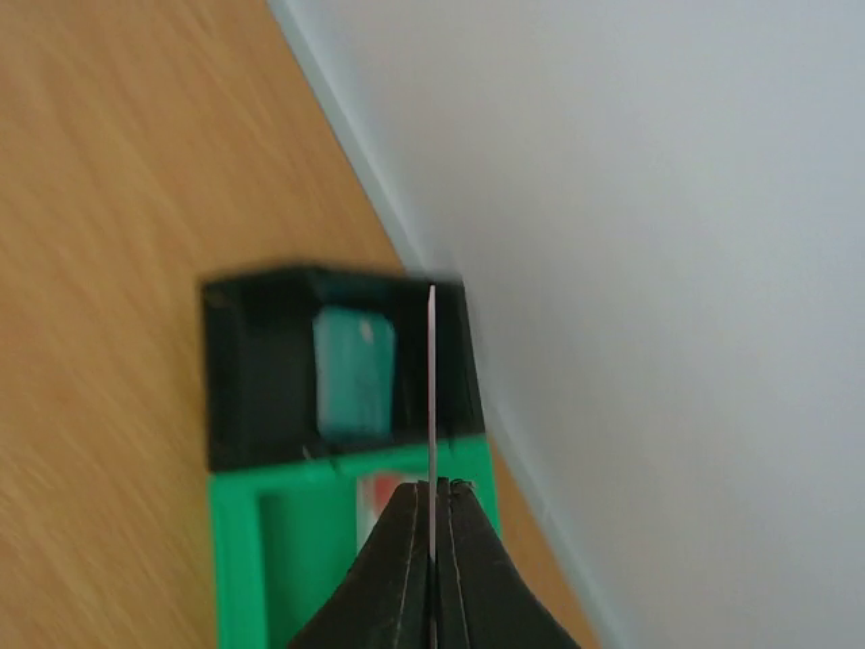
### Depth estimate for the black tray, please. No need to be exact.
Seen from the camera, the black tray lies at a depth of 32 cm.

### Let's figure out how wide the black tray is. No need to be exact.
The black tray measures 11 cm across.

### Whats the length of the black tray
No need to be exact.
End to end, the black tray spans about 18 cm.

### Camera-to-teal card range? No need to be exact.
The distance between the lens and the teal card is 40 cm.

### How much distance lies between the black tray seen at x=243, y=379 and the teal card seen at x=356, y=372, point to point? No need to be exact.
The teal card lies at a distance from the black tray of about 9 cm.

